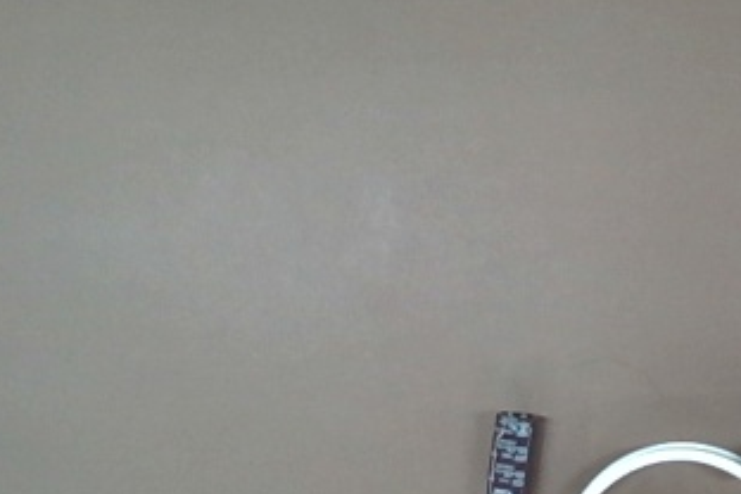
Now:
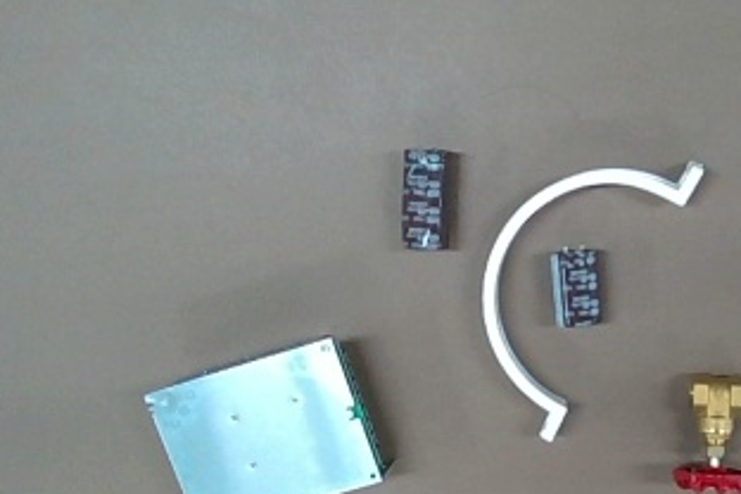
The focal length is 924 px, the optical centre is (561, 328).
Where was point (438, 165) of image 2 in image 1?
[526, 431]
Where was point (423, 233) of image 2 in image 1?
out of view
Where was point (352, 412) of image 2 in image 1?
out of view
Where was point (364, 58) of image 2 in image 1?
[464, 324]
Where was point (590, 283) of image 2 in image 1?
out of view
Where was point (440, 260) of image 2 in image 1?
out of view
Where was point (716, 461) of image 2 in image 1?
out of view
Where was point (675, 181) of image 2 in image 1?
out of view
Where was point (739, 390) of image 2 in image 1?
out of view
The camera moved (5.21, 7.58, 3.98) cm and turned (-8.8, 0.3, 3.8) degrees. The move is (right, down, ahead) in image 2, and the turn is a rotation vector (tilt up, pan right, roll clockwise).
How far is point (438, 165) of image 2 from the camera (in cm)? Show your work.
In image 1: (526, 431)
Lens distortion: small
With the camera's turn undone = (526, 431) rotated by (8.8, -0.3, -3.8) degrees = (524, 291)
Parallax in y = 291 − 165 = 126 px
Pixels from centre = 291 − 328 = -37 px
Depth = (focal length × move down − pixels from centre × move ahead) ÷ parallax = (924 × 7.58 − (-37) × 3.98) ÷ 126 = (7003.92 − (-147.26)) ÷ 126 = 7151.18 ÷ 126 = 56.8 cm
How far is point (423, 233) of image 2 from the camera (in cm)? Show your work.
In image 1: out of view, so can't triangulate
Depth ≈ 57.6 cm
